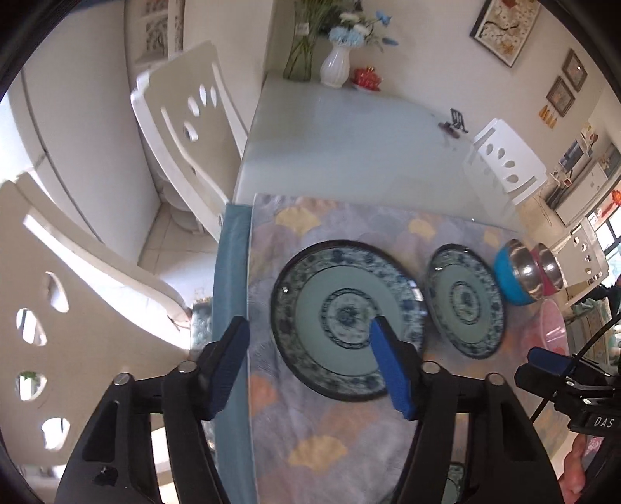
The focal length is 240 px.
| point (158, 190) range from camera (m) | 1.06 |
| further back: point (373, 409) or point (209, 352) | point (373, 409) |
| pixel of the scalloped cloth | (342, 430) |
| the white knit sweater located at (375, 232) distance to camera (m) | Not visible. |
